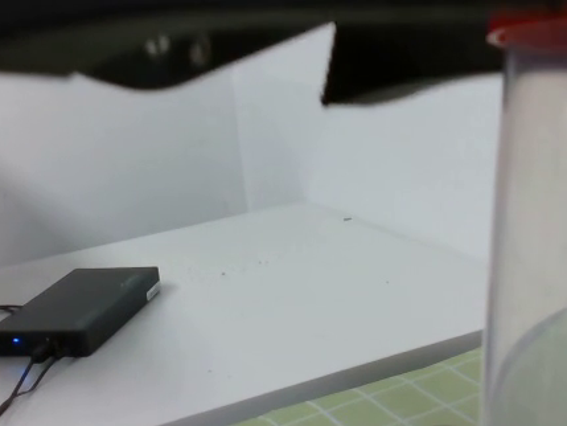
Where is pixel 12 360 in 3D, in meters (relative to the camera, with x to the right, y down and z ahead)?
(-0.249, 0.135, 0.716)

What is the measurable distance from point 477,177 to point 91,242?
631 millimetres

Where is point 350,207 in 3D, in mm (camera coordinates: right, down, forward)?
(84, -7, 1013)

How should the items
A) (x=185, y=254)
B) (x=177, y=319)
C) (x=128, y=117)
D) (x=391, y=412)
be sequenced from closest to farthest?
(x=391, y=412) < (x=177, y=319) < (x=185, y=254) < (x=128, y=117)

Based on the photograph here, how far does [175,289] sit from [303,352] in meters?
0.238

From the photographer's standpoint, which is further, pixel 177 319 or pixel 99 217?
pixel 99 217

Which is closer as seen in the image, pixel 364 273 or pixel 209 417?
pixel 209 417

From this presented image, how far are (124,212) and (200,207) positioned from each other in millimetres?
123

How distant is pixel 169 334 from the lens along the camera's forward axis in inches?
28.95

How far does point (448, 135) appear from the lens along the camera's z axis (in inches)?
31.87

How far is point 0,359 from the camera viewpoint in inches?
28.42

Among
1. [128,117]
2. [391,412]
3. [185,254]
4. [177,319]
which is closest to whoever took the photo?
[391,412]

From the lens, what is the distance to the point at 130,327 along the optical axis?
762 millimetres

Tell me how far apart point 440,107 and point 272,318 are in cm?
26.8

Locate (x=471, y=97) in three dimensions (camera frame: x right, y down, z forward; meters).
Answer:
(0.174, -0.107, 0.769)

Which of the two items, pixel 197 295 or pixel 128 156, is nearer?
pixel 197 295

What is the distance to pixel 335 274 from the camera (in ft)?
2.765

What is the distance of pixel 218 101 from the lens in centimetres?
125.8

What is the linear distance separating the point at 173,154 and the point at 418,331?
25.55 inches

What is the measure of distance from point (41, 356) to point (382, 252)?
1.282ft

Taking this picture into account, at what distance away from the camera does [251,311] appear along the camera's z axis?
76.9cm

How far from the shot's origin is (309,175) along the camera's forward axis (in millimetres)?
1094

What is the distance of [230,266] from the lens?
910 mm
